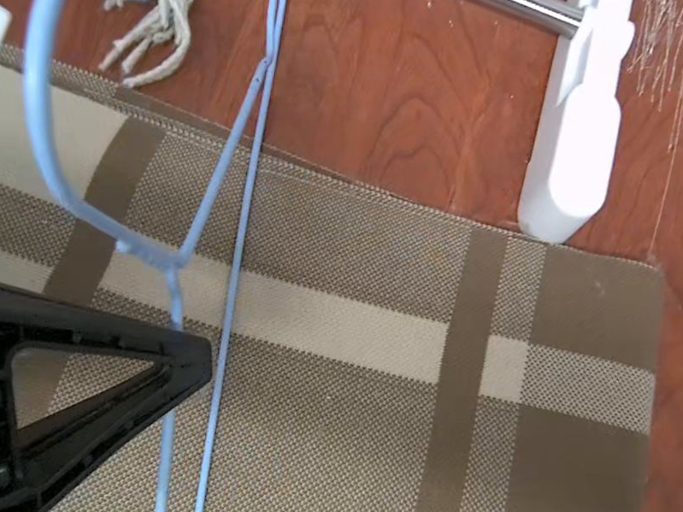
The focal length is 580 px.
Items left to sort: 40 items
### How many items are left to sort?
40 items

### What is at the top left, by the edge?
Off-white frayed cord strands

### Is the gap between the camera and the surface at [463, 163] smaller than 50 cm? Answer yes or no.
yes

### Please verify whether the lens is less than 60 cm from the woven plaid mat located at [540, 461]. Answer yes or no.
yes

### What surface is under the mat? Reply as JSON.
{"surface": "reddish-brown wood"}

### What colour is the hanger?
The hanger is light blue.

